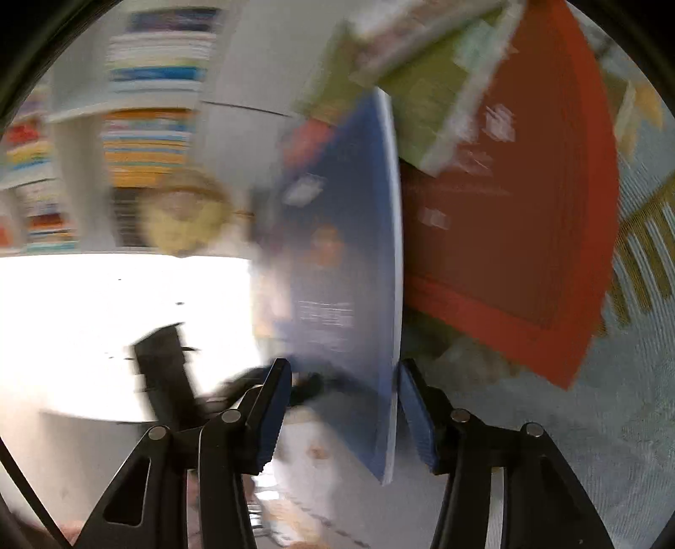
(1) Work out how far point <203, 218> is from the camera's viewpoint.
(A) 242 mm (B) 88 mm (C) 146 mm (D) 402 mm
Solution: D
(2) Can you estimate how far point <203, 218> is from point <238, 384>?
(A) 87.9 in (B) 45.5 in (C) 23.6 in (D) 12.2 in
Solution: D
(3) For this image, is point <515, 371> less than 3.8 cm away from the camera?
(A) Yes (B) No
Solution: B
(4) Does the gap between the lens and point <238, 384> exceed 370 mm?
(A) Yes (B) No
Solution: B
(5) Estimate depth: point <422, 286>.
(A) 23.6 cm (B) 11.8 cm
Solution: B
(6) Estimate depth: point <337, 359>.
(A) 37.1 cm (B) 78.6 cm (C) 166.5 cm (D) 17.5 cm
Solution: D
